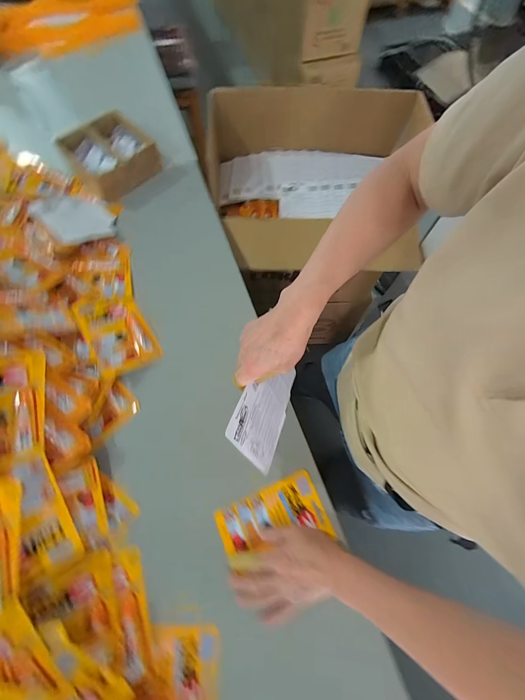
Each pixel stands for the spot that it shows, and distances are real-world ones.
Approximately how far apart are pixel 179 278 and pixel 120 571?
56.2 cm

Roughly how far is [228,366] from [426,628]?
59.8 cm

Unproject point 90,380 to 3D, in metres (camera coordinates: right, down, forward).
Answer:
(-0.299, 0.054, 0.503)

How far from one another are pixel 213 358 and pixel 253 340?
0.428 metres

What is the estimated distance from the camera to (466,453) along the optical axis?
23.3 cm

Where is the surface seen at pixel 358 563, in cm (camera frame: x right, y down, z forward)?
(12.6, 28.1, 38.2)

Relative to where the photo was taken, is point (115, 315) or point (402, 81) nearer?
point (115, 315)

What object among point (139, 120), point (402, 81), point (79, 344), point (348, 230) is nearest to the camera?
point (348, 230)

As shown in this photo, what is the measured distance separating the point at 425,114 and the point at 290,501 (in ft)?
3.238

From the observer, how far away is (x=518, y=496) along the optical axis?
0.653 ft

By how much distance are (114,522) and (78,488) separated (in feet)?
0.252

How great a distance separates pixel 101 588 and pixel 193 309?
0.545 m

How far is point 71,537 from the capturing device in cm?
40.6

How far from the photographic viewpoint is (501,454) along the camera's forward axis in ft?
0.663

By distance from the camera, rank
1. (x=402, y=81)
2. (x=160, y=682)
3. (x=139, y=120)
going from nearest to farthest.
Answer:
1. (x=160, y=682)
2. (x=139, y=120)
3. (x=402, y=81)

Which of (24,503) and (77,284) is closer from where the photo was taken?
(24,503)

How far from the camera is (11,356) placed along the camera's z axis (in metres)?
0.444

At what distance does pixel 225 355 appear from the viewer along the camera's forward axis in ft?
2.554

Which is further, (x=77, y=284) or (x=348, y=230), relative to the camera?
(x=77, y=284)

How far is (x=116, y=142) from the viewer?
0.707 metres

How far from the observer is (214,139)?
812 millimetres

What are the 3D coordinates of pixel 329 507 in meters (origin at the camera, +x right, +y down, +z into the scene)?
(0.108, 0.253, 0.467)

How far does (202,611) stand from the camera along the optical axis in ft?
1.426
